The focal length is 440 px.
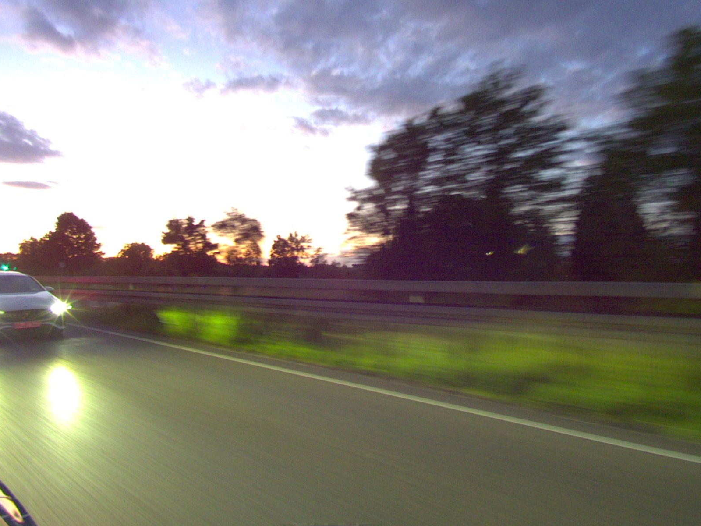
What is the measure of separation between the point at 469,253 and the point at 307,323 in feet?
48.8

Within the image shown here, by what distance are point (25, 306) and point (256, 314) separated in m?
5.98

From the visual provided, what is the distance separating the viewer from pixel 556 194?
66.2ft

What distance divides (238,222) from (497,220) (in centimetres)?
1910

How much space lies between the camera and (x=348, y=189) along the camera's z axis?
2515 centimetres

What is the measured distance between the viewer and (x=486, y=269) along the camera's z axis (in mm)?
21004

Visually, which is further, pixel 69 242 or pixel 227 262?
pixel 69 242

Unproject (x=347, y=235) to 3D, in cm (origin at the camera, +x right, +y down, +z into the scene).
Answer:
(-19, -165, 2651)

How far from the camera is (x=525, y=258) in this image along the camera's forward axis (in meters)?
20.3

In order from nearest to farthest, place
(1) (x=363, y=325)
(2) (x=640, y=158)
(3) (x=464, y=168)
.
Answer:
(1) (x=363, y=325) → (2) (x=640, y=158) → (3) (x=464, y=168)

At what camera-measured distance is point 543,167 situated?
63.0 ft

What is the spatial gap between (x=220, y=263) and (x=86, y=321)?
27139 mm

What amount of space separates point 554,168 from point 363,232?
33.0 feet

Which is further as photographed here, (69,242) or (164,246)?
(69,242)

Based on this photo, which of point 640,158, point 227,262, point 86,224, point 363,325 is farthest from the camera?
point 86,224

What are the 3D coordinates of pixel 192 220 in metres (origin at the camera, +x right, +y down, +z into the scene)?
(-13.74, -3.58, 37.43)

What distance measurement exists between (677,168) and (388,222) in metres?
11.6

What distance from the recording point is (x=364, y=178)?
25922mm

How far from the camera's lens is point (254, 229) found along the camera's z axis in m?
32.5

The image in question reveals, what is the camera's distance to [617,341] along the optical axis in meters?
5.80

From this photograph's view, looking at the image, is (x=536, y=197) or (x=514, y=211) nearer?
(x=536, y=197)

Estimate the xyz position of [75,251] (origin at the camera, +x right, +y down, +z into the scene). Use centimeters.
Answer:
(-4559, -186, 7049)

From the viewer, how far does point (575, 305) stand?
6.27 metres
